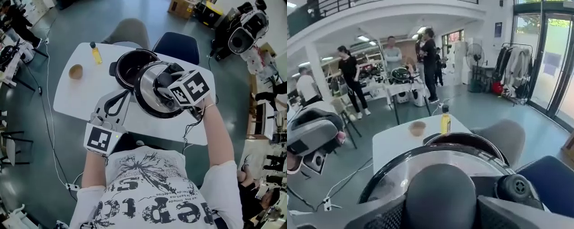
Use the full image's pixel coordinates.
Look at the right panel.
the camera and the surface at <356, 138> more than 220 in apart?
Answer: no
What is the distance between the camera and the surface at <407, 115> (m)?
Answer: about 3.187 m
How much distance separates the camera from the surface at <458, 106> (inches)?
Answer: about 140.0 in
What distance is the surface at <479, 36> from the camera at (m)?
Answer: about 4.774 m
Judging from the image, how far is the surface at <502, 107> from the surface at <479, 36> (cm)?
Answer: about 367.0 cm
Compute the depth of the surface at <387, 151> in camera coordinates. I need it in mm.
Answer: about 752 mm
